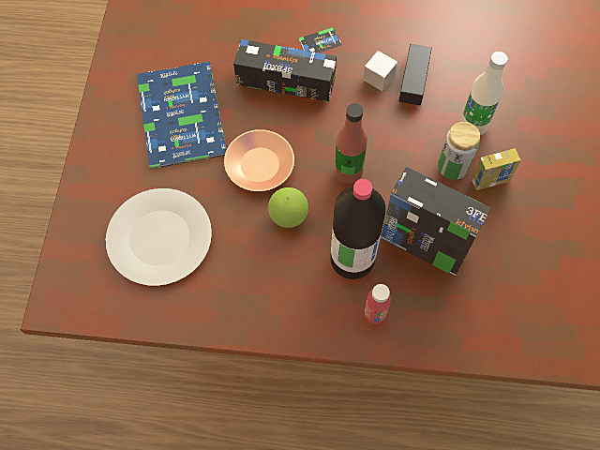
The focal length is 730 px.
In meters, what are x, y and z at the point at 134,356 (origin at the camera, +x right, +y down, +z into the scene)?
(-0.461, 0.367, 2.039)

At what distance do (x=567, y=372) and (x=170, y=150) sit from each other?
90.4cm

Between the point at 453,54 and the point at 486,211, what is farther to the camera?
the point at 453,54

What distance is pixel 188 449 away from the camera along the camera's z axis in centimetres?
193.6

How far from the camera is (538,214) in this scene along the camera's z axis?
58.61 inches

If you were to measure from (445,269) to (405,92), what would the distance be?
399mm

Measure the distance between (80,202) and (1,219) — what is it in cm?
83.7

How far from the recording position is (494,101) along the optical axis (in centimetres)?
145.0

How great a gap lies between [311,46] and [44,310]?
2.669 feet

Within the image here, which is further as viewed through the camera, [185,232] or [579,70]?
[579,70]

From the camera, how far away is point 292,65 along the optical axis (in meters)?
1.551

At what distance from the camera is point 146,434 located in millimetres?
1953

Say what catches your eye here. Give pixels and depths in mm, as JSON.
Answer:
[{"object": "card", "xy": [321, 40], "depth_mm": 1672}, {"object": "box", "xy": [285, 70], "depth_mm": 1546}, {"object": "plate", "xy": [259, 160], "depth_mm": 1542}, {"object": "bottle", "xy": [486, 94], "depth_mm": 1432}]

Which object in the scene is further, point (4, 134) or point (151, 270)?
point (4, 134)

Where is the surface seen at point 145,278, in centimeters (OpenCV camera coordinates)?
(-30.1, 10.5, 142.8)

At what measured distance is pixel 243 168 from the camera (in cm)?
153.6

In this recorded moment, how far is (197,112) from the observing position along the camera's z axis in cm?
158.7

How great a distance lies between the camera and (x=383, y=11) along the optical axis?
1.705 metres
